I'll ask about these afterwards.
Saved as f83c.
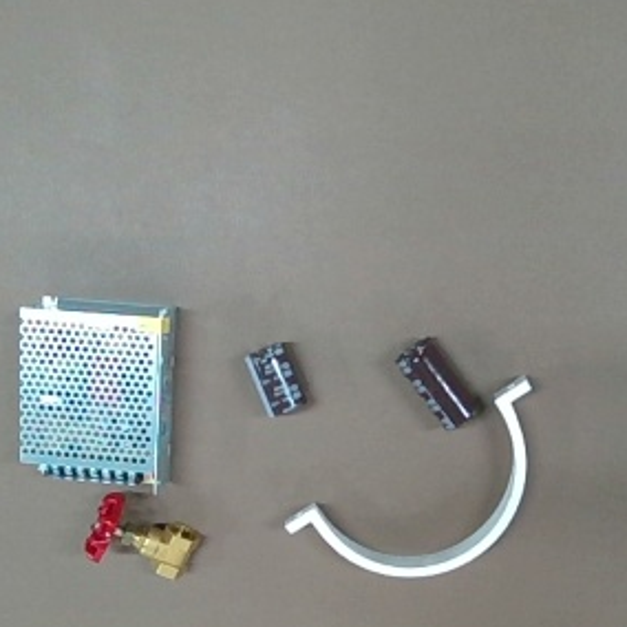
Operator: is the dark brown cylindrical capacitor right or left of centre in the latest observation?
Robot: right
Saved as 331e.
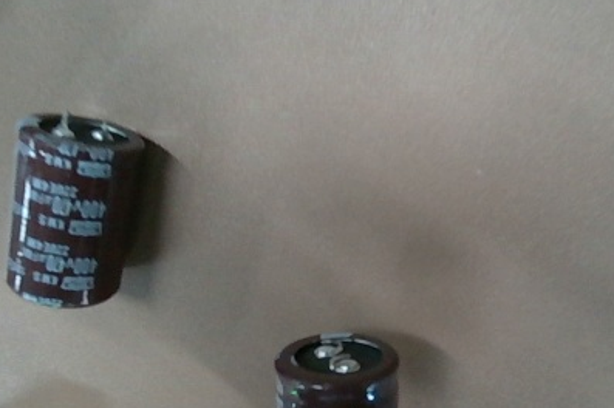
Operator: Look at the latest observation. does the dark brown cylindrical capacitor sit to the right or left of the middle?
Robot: left
